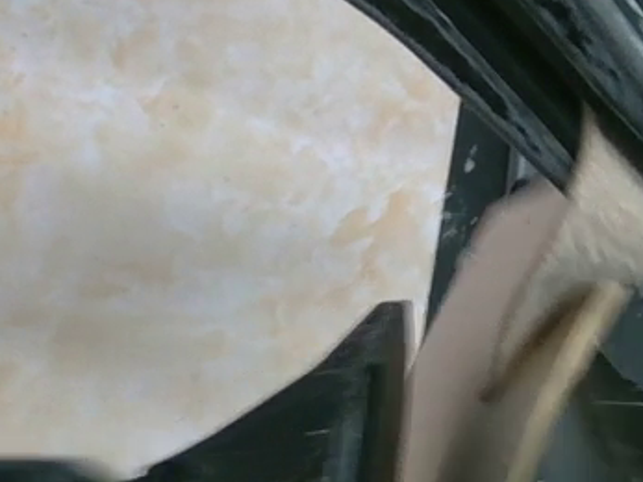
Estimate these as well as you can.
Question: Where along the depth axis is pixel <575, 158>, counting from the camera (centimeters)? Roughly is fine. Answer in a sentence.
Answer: The camera is separated from pixel <575, 158> by 8 cm.

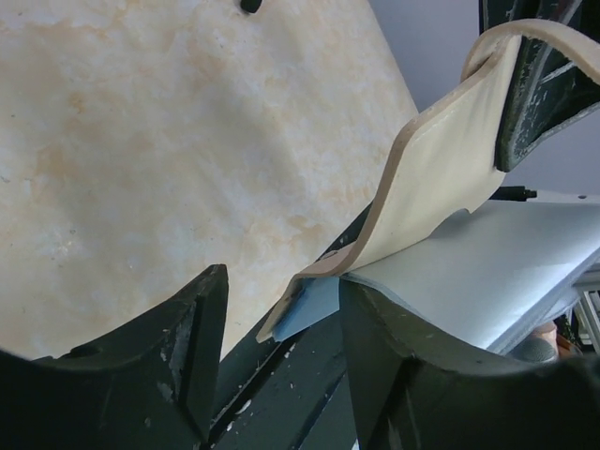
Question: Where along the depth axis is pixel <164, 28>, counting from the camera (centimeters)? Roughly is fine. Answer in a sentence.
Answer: The camera is separated from pixel <164, 28> by 33 cm.

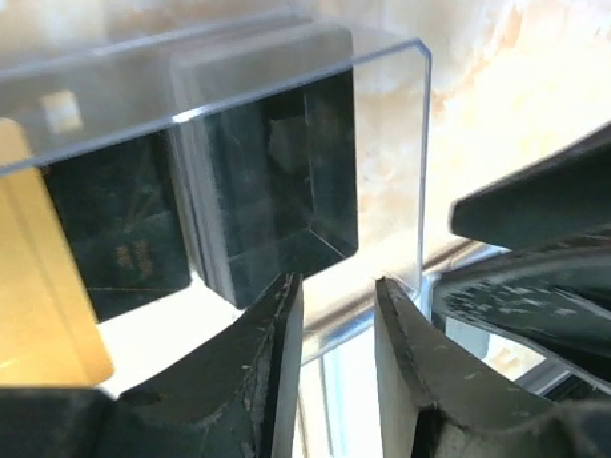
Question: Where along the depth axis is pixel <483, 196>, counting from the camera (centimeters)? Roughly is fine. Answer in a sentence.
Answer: The camera is separated from pixel <483, 196> by 17 cm.

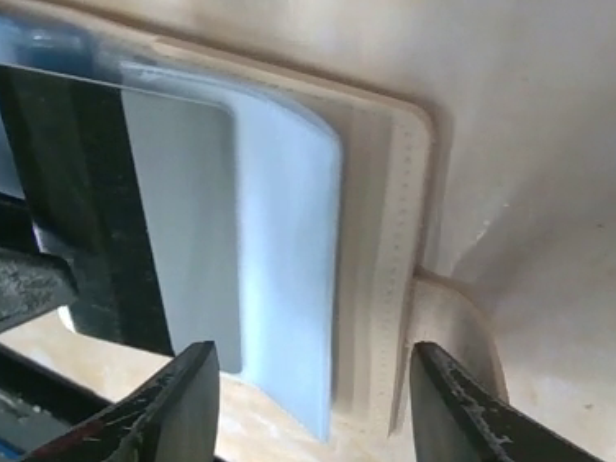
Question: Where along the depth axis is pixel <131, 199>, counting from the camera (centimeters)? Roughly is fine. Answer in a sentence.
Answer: The camera is separated from pixel <131, 199> by 16 cm.

